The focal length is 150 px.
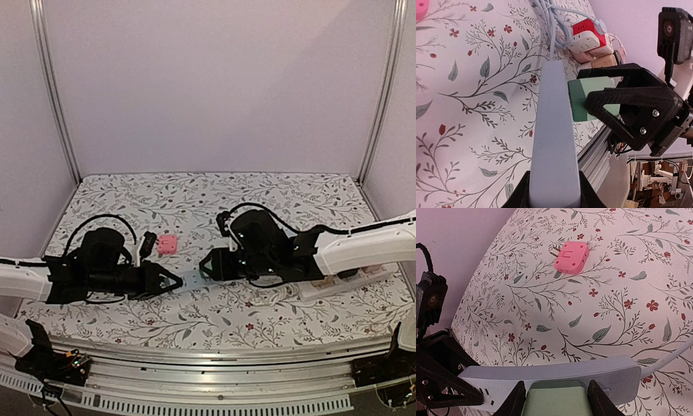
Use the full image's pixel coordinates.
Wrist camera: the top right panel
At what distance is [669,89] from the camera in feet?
0.364

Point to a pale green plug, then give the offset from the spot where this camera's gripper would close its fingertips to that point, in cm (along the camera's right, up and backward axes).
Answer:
(582, 100), offset (2.5, 5.4, -3.2)

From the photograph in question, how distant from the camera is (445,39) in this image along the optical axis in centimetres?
13.7

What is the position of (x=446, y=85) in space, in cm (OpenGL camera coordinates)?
(-12.1, 1.9, -13.8)

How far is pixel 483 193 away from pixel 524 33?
26.1 centimetres

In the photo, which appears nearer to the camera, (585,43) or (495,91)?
(495,91)

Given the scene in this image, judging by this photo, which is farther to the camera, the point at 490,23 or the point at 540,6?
the point at 540,6

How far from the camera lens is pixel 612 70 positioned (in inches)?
5.86

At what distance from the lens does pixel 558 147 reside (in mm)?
86

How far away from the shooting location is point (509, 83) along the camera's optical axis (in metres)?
0.209

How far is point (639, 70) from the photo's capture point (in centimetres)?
14.8

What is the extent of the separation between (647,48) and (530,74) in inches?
24.04

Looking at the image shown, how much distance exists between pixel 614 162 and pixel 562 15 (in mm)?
549

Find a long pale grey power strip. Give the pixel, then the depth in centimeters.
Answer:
[554,130], 9.6 centimeters

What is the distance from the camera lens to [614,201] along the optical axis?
0.516 metres

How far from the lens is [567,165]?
0.077m

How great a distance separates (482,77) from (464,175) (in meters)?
0.124

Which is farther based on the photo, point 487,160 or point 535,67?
point 535,67

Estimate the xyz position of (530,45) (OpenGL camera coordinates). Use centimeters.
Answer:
(-4.2, 10.2, -25.2)
